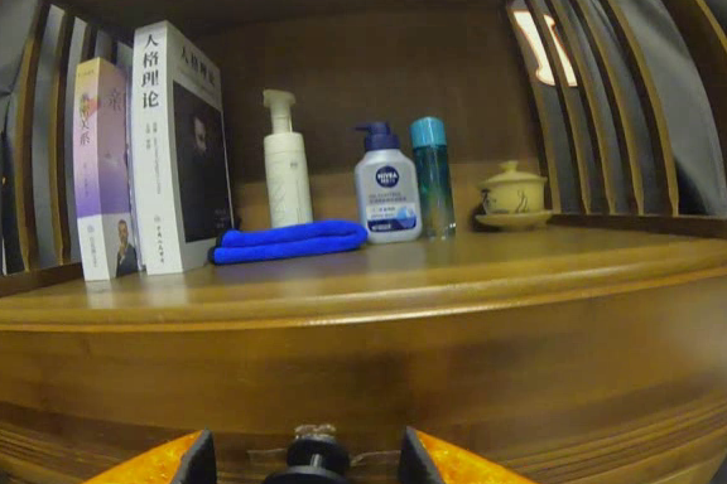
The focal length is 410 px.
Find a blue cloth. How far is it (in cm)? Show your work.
Pixel: (319, 237)
Endpoints: (215, 248), (366, 232)
Apparent span = sqrt((366 - 215)**2 + (248 - 232)**2) = 152 px
True span ~ 12.9 cm
Distance from the camera = focal length * true span / apparent span = 410 * 12.9 / 152 = 34.8 cm
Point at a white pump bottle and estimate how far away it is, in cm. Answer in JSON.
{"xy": [285, 146], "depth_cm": 38.6}
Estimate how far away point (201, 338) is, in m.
0.171
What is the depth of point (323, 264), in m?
0.284
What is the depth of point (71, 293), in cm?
25.6
